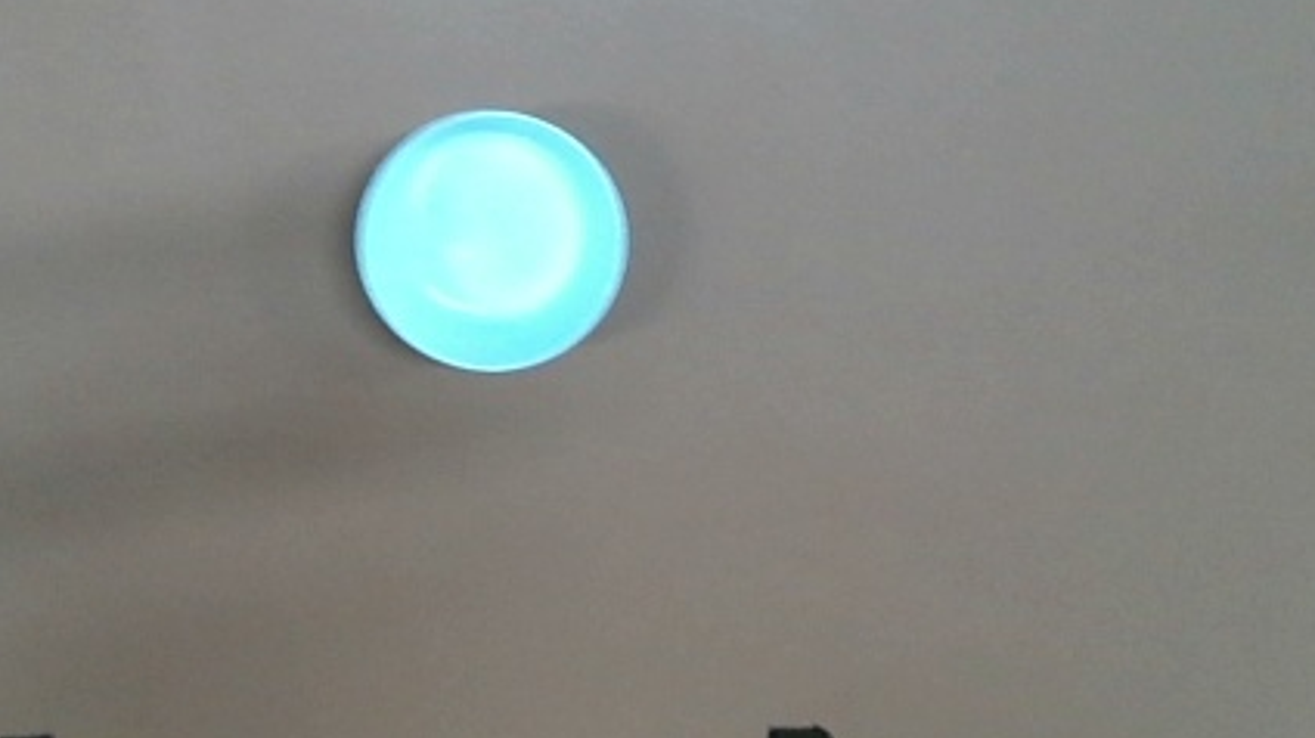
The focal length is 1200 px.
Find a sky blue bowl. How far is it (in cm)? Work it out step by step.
Pixel: (491, 218)
Endpoints: (355, 241), (628, 241)
Apparent size = 628 − 355 = 273 px
Real size ≈ 12.7 cm
Depth = focal length × real size ÷ apparent size = 1200 × 12.7 ÷ 273 = 55.8 cm
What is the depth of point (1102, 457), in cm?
61.9
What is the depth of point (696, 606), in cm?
63.5
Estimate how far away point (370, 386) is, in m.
0.602
